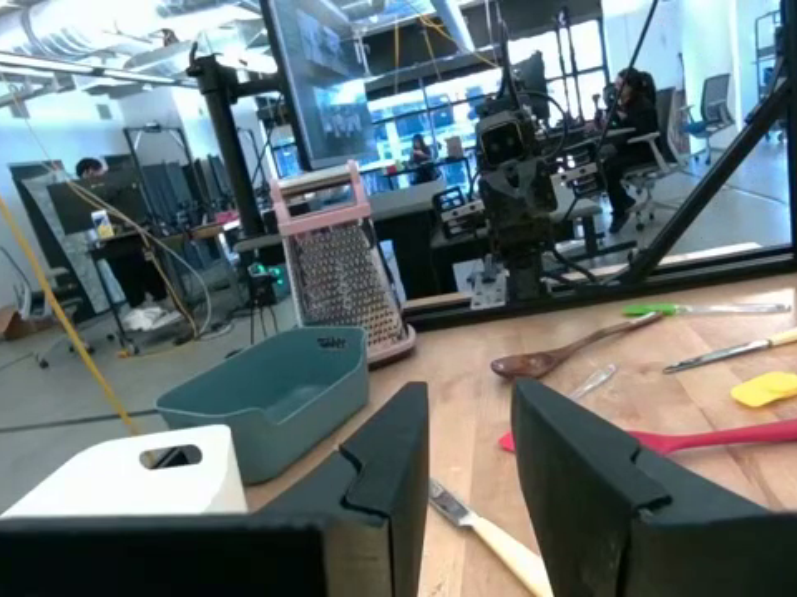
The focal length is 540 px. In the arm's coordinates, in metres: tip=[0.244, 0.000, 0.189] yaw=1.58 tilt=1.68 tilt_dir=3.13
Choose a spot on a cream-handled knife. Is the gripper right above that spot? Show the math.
Cream-handled knife: pixel (515, 554)
Going straight down, the gripper lands: below the image
Offset right in the image ~ 0.012 m
Offset up in the image ~ 0.183 m
Image right, in the arm's axes = (cos(yaw), sin(yaw)) = (cos(1.58), sin(1.58)) = (-0.009, 1.000)
Image up, in the arm's axes = (-sin(yaw), cos(yaw)) = (-1.000, -0.009)
Move = offset right * image right + offset up * image up = 0.012 * (-0.009, 1.000) + 0.183 * (-1.000, -0.009) = (-0.183, 0.010) m
Goal = tip + move = (0.244, 0.000) + (-0.183, 0.010) = (0.061, 0.010) m
Distance to move = sqrt((-0.183)**2 + 0.010**2) = 0.183 m
Lined up (within 0.02 m)? 0.183 >= 0.02, so no
